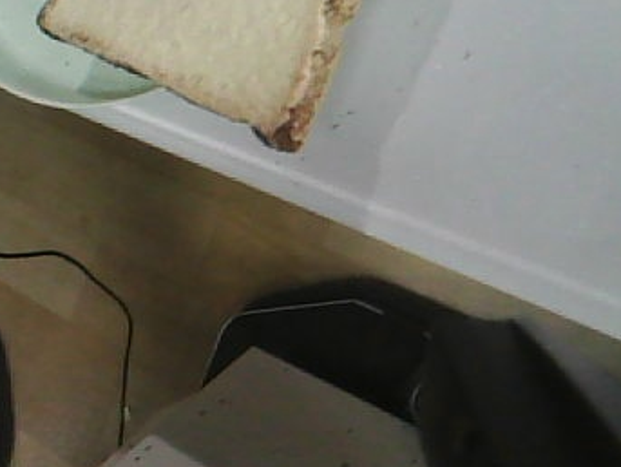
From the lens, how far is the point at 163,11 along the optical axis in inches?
10.74

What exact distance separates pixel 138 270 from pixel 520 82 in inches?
41.58

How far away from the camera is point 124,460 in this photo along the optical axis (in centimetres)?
70.7

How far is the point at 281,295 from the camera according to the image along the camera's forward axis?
112.6 cm

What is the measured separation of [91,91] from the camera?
12.53 inches

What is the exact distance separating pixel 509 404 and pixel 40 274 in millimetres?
1335

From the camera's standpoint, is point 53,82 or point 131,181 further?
point 131,181

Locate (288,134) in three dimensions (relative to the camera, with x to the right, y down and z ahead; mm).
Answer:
(-6, -27, 248)

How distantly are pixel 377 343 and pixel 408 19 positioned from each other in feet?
2.371

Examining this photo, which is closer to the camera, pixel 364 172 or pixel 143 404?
pixel 364 172

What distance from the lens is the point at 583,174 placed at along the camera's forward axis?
10.21 inches

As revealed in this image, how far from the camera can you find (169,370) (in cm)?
124.2

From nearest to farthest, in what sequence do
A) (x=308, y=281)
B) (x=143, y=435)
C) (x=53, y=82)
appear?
(x=53, y=82) → (x=143, y=435) → (x=308, y=281)

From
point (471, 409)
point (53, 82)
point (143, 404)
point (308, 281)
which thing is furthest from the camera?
point (143, 404)

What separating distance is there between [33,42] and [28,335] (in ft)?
3.644

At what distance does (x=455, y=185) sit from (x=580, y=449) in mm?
183

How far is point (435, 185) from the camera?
275 millimetres

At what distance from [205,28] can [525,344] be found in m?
0.180

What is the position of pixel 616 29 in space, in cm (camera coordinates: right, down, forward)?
(8.4, -5.7, 25.8)

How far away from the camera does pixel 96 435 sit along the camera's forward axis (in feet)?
4.284

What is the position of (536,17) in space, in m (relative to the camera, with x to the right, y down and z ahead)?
(0.065, -0.063, 0.266)

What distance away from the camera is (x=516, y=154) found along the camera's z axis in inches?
10.48
